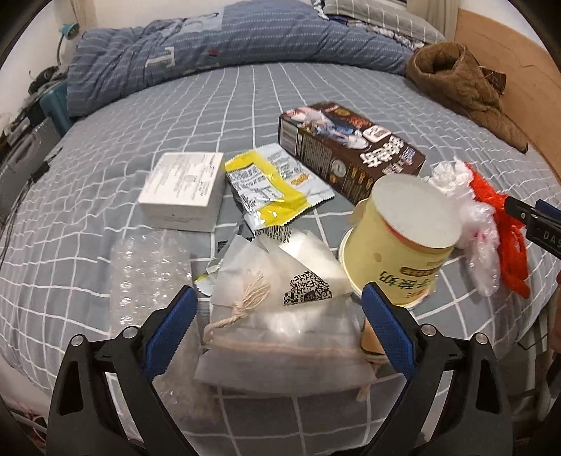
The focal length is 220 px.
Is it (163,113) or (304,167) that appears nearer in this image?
(304,167)

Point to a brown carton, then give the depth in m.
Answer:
(350, 147), 0.186 m

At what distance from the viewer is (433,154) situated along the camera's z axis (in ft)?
0.853

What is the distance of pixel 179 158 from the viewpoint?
0.193m

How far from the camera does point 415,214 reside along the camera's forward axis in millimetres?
106

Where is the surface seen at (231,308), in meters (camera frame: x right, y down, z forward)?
(-0.025, 0.041, 0.107)

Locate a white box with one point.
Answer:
(182, 185)

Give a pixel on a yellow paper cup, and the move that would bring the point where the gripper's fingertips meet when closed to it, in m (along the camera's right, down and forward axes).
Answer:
(400,241), offset (0.064, -0.029, -0.030)

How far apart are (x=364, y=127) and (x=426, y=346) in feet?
0.727

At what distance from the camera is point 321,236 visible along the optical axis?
0.185 meters

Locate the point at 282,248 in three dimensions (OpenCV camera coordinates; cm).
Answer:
(0.2, 1.1, 12.9)

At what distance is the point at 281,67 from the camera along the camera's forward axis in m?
0.583

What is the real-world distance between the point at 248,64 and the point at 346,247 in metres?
0.797

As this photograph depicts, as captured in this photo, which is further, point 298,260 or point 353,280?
point 353,280

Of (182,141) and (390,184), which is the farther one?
(182,141)

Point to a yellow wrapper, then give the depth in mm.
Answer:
[274, 189], 205 mm

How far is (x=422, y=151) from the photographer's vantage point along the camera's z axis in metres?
0.262

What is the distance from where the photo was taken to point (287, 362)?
101 mm

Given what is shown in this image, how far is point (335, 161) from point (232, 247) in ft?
0.424

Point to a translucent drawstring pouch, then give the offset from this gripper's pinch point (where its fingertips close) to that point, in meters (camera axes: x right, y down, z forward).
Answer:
(280, 336), offset (0.001, 0.024, -0.021)

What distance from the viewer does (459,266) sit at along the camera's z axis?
0.150 metres

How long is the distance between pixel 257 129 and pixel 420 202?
0.839 feet
